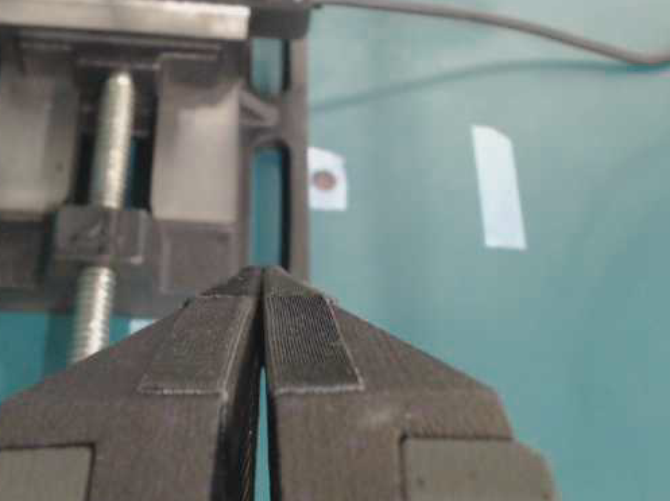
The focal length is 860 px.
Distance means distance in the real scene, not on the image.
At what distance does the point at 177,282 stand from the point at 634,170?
0.216 meters

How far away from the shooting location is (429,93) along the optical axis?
1.296 ft

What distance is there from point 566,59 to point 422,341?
16.7 cm

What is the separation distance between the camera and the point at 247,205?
0.346m

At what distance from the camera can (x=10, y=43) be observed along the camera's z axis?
12.50 inches

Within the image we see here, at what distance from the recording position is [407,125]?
0.385m

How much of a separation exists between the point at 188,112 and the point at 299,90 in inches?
2.36

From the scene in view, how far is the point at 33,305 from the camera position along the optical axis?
1.006 feet

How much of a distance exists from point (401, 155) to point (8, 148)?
0.164 metres

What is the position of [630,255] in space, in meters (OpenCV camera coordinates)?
(0.127, 0.002, 0.375)

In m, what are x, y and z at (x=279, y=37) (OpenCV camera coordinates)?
(-0.022, -0.086, 0.346)

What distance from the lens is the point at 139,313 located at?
0.315m

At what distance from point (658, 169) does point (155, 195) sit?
9.04 inches

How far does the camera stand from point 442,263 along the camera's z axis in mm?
358

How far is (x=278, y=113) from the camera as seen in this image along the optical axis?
36.5 cm

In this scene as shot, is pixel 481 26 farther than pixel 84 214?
Yes

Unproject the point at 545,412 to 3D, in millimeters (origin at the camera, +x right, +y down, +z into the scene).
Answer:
(81, 63, 338)

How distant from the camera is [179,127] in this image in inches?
13.02

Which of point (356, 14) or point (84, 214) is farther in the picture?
point (356, 14)

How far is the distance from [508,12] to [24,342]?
27.5 centimetres
